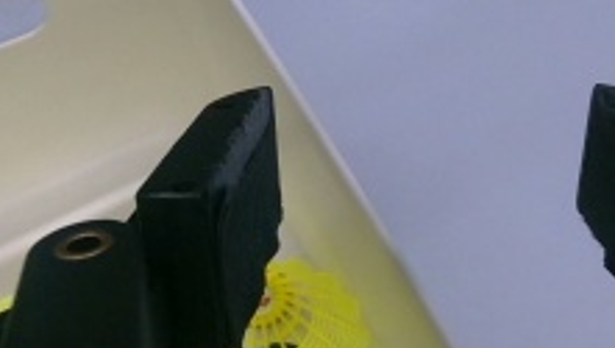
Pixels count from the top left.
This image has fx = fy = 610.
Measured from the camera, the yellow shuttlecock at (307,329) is 9.8 inches away.
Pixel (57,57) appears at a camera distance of 9.5 inches.
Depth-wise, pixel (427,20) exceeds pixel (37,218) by 1.8 inches.
